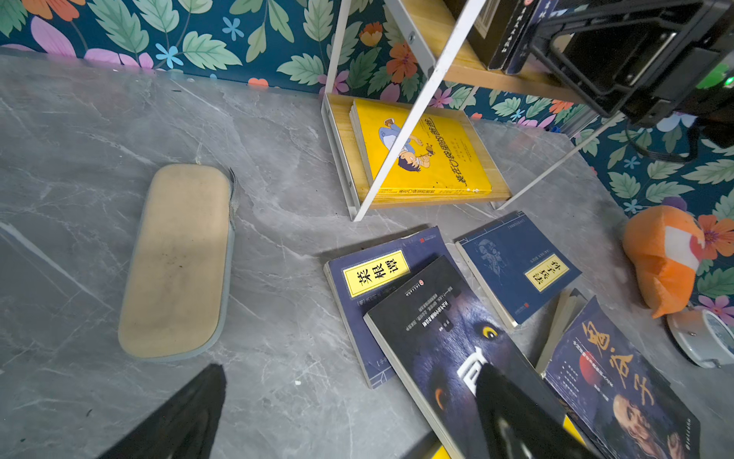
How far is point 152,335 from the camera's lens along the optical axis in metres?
0.193

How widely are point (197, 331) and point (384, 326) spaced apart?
0.564ft

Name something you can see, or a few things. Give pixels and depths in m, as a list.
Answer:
- yellow book (421, 151): 0.389 m

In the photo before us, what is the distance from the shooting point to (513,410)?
0.240 feet

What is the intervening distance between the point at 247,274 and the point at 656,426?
54.0 centimetres

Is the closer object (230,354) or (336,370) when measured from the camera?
(230,354)

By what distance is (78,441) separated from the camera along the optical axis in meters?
0.187

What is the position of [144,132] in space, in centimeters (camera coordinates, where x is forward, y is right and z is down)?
(31.7, -25.6, -11.5)

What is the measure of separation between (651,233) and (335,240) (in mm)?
598

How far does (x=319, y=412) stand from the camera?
0.242m

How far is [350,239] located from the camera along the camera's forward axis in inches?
13.35

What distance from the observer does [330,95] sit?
40.1 centimetres

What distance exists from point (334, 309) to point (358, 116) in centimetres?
25.1

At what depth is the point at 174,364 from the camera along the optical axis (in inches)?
8.83

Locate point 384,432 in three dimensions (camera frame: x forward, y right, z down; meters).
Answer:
(0.252, 0.033, 0.184)

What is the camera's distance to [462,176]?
39.4 cm

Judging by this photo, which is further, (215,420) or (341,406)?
(341,406)

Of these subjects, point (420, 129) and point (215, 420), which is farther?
point (420, 129)
